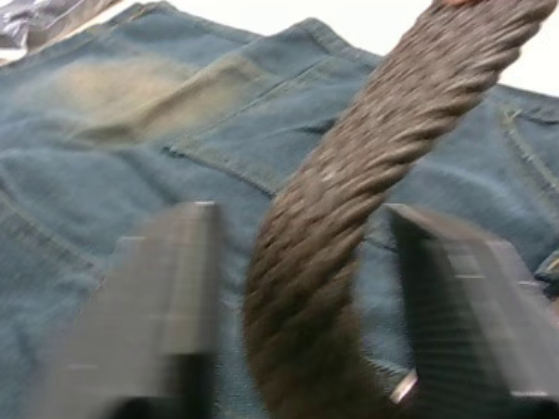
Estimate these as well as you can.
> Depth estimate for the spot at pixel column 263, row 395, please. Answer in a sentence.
The camera is separated from the spot at pixel column 263, row 395 by 97 millimeters.
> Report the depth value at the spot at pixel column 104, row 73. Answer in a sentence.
The estimated depth of the spot at pixel column 104, row 73 from the camera is 453 millimeters.
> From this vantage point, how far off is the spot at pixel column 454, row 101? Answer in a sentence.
Along the camera's viewing axis, the spot at pixel column 454, row 101 is 99 millimeters out.
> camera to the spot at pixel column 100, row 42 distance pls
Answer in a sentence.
As far as I can tell, the spot at pixel column 100, row 42 is 502 millimeters from the camera.
